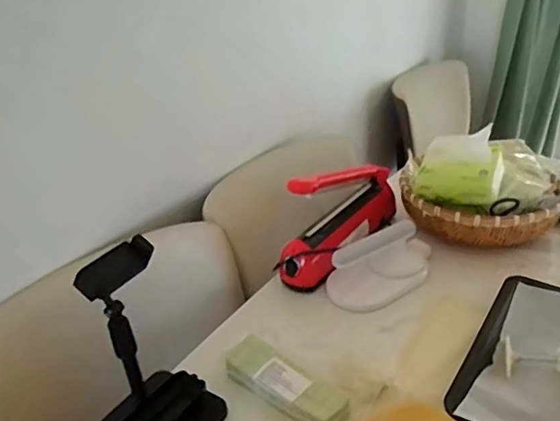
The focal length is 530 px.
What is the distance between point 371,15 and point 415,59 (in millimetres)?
263

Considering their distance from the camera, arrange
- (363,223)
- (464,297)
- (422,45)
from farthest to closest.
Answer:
(422,45), (363,223), (464,297)

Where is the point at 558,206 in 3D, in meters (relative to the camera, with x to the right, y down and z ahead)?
(0.482, -0.006, 0.869)

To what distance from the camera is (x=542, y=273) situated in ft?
2.801

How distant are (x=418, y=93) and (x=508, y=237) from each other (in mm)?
780

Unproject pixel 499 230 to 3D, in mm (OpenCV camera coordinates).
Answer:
(370, 34, 856)

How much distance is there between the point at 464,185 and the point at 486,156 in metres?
0.060

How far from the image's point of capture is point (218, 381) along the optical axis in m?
0.727

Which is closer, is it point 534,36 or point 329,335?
point 329,335

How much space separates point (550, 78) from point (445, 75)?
41.7 cm

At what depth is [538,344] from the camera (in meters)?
0.710

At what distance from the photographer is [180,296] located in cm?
88.3

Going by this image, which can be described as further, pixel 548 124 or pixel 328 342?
pixel 548 124

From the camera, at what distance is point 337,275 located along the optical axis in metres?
0.878

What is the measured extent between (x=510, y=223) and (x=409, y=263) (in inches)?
7.21

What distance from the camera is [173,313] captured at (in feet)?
2.875

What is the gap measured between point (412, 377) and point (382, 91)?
1043mm

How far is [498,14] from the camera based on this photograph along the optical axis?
6.113 ft

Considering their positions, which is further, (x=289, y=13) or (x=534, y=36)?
(x=534, y=36)

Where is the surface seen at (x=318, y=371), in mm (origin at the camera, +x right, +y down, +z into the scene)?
(51, 213, 692)

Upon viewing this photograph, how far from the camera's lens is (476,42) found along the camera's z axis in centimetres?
191.7

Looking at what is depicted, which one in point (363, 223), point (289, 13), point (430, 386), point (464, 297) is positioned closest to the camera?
point (430, 386)

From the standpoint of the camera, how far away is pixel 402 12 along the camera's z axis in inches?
58.83
